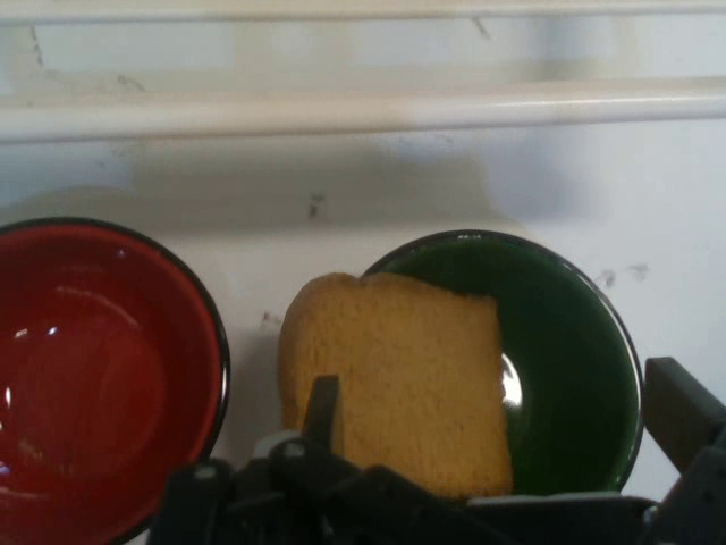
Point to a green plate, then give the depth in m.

column 572, row 340, 0.36 metres

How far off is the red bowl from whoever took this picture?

0.36 metres

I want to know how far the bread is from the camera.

0.32 metres

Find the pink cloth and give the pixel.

not visible

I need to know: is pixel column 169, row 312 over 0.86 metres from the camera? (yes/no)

no

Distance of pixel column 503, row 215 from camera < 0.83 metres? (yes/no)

yes

